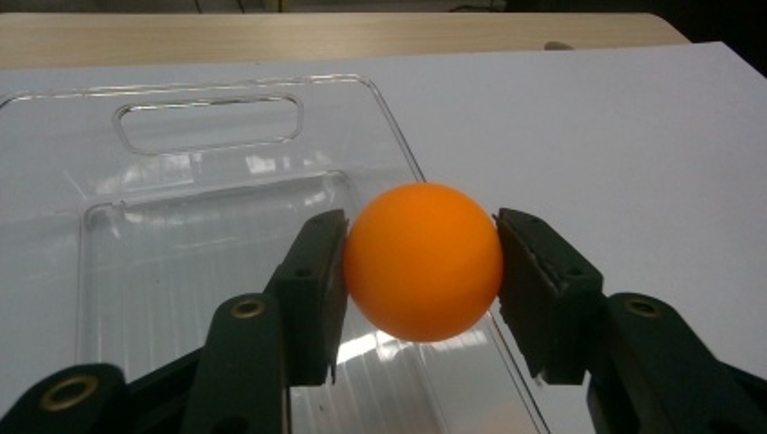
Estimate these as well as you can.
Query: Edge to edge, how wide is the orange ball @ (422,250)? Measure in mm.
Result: My estimate is 34 millimeters.
